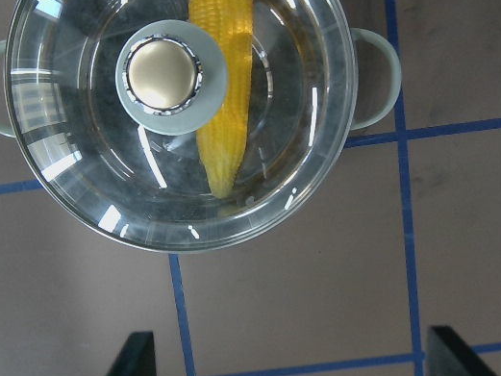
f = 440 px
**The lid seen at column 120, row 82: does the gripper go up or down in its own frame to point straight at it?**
Shift up.

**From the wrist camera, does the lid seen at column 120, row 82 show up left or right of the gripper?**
Easy: left.

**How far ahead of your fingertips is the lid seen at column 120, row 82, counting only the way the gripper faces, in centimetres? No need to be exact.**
Approximately 12 cm.

